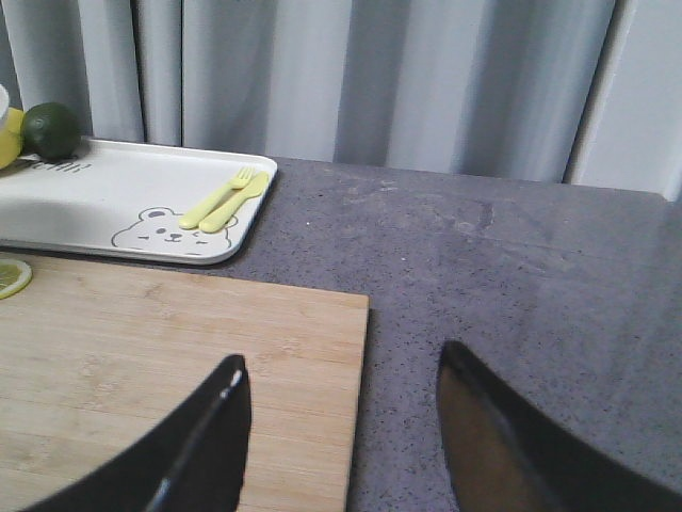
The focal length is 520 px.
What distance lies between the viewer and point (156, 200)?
0.591m

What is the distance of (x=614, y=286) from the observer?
1.656ft

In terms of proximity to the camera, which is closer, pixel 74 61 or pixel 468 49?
pixel 468 49

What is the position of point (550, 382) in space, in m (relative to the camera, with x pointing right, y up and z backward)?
(0.155, -0.101, -0.385)

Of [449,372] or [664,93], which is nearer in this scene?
[449,372]

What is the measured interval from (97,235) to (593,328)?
46.2 cm

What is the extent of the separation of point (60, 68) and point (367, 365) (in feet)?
2.116

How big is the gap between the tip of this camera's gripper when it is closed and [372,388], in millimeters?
259

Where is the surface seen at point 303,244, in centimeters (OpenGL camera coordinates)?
(-3.5, -0.1, -53.6)

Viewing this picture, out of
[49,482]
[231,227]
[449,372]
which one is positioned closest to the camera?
[449,372]

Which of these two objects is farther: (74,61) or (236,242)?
(74,61)

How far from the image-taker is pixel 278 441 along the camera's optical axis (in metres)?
0.302

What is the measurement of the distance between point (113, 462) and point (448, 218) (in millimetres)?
565

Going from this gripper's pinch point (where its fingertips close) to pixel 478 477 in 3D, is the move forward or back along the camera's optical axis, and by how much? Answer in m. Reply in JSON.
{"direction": "back", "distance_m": 0.030}

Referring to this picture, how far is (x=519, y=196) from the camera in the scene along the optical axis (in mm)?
679

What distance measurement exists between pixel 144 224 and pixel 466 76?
44.3 cm

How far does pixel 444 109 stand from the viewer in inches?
28.15

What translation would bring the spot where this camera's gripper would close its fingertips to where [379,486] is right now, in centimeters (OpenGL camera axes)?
(2.1, -10.6, -18.3)

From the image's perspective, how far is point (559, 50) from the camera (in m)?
0.664

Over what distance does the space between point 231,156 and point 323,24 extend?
20.7 centimetres

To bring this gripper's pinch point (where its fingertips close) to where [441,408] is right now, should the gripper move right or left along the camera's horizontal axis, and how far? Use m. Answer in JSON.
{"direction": "right", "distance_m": 0.019}

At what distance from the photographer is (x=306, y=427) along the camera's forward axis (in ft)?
1.026

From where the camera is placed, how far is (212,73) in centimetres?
71.4

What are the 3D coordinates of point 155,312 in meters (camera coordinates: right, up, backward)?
(-0.138, -0.052, -0.399)

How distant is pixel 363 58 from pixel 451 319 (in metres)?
0.403

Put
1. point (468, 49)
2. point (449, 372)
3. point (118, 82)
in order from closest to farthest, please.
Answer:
point (449, 372)
point (468, 49)
point (118, 82)

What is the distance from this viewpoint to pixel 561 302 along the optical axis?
1.561 ft
